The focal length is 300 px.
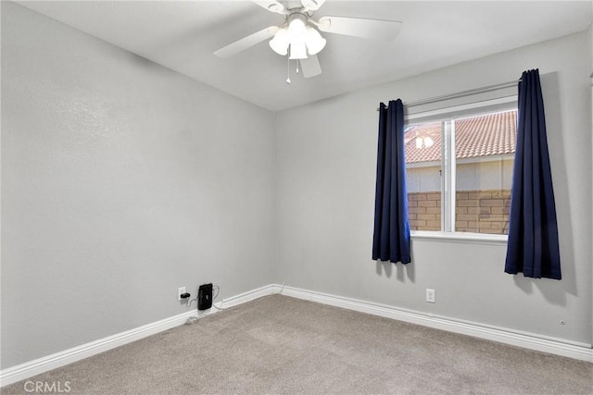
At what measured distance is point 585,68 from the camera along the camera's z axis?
2.17 m

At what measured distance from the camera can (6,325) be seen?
1845 millimetres

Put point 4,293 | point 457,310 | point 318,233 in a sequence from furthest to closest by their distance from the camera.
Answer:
point 318,233
point 457,310
point 4,293

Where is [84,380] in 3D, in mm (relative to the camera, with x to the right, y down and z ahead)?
(-1326, 1149, 1896)

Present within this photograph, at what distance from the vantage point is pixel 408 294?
288cm

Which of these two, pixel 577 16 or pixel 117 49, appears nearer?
pixel 577 16

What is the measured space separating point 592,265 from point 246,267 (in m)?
3.03

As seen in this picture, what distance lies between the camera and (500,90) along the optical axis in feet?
8.07

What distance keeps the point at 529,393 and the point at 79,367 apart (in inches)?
112

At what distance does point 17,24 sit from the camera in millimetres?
1908

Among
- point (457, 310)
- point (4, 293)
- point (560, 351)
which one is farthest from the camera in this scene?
point (457, 310)

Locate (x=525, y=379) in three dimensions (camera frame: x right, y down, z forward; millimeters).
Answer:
(1444, 1149, 1905)

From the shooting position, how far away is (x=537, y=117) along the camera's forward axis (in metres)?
2.24

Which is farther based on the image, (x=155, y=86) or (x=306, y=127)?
(x=306, y=127)

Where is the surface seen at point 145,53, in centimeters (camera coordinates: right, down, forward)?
(-125, -119, 250)

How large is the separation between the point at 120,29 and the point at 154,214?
4.70 feet

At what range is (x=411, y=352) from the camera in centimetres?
226

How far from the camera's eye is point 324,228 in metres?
3.47

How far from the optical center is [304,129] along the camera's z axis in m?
3.67

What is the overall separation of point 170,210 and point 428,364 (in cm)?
241

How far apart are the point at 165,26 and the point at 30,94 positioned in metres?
0.98

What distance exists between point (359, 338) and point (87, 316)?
208 centimetres
